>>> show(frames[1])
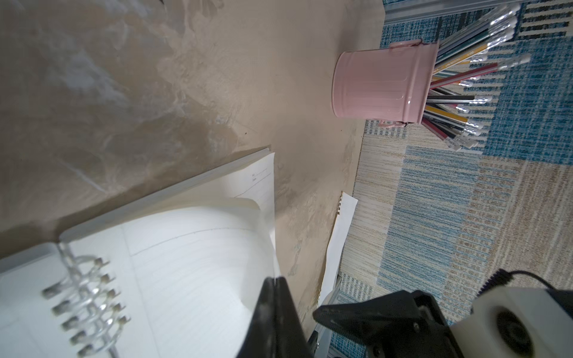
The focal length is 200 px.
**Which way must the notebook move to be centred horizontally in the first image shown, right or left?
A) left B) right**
B

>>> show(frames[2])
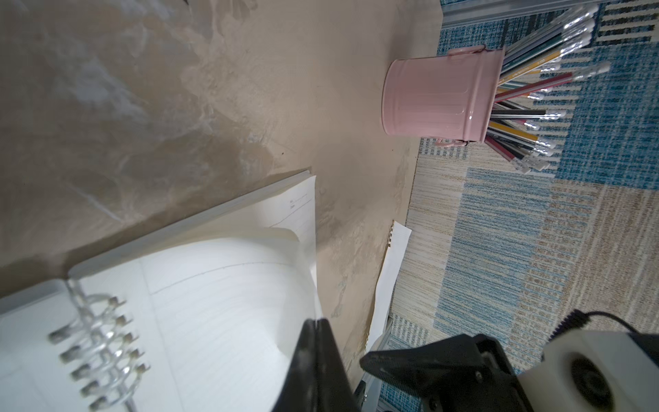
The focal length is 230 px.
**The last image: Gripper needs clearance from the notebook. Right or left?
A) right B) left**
A

